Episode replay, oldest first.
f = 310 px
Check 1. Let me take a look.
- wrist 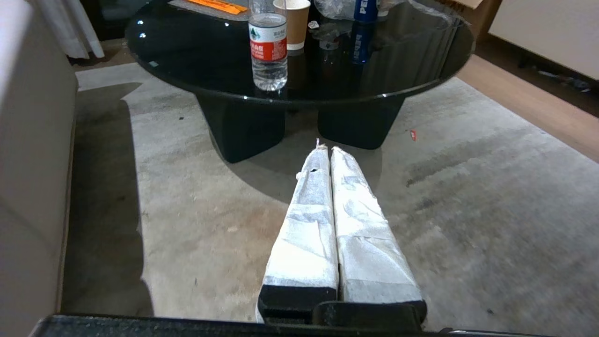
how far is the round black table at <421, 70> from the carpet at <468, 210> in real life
Around 0.503 m
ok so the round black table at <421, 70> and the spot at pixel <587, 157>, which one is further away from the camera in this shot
The spot at pixel <587, 157>
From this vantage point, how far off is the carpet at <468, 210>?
Around 0.916 m
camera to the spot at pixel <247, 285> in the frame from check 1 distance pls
Around 0.744 m
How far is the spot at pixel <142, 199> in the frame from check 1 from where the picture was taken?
Around 0.923 m
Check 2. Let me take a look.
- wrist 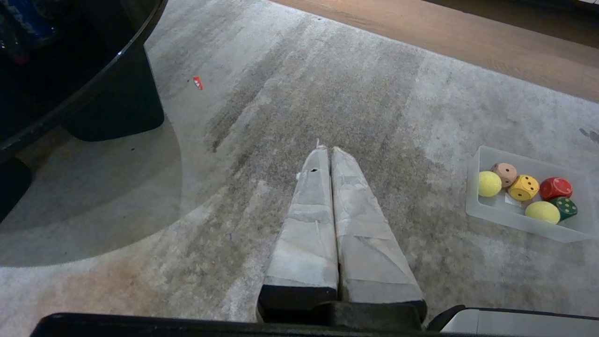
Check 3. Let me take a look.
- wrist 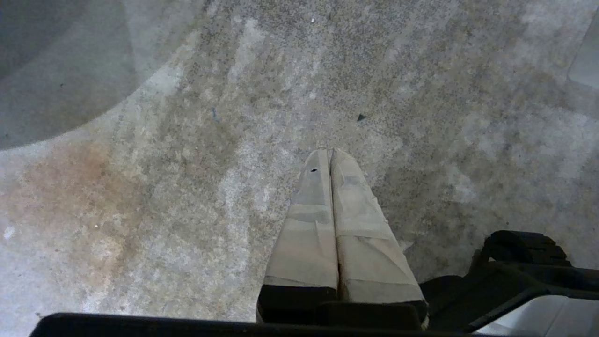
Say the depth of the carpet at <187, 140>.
Around 0.522 m
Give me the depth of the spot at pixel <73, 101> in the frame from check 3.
Around 0.522 m
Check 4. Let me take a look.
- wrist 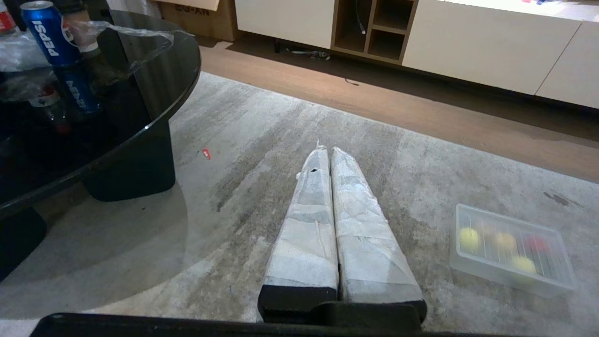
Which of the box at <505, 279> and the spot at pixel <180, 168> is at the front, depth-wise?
The box at <505, 279>
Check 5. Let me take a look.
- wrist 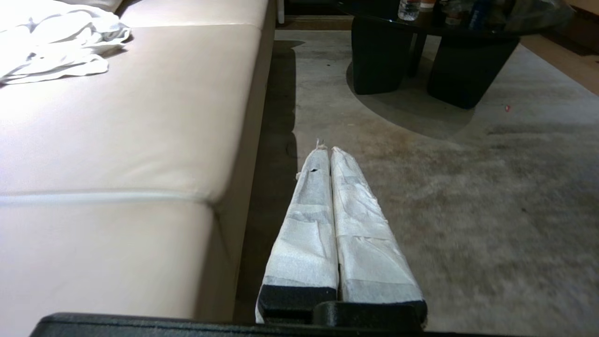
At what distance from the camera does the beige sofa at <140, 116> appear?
Around 0.563 m
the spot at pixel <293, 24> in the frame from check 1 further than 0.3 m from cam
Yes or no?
Yes
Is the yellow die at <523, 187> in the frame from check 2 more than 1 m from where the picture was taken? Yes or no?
No
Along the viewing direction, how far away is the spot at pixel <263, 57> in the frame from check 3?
Around 0.501 m
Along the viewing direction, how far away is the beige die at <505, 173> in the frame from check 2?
Around 0.750 m
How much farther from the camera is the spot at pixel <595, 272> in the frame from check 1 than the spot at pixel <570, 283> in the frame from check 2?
0.110 m
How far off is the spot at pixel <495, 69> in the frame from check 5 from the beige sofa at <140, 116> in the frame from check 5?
Around 1.331 m
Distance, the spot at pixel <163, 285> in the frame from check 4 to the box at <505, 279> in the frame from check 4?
Around 0.865 m
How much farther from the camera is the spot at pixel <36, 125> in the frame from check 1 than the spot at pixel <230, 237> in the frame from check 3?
0.160 m
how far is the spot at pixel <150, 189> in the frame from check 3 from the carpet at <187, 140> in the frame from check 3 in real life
Around 0.111 m
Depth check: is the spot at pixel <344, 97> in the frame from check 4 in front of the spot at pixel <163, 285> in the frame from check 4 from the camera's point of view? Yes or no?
No
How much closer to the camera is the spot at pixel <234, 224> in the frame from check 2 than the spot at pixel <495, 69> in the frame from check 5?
0.504 m
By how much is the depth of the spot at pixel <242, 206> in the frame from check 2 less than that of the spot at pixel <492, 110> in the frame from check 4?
0.630 m
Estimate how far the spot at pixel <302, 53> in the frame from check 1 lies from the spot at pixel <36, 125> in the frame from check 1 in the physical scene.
Around 0.642 m
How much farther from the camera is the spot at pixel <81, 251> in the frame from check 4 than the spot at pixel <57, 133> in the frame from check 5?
0.279 m
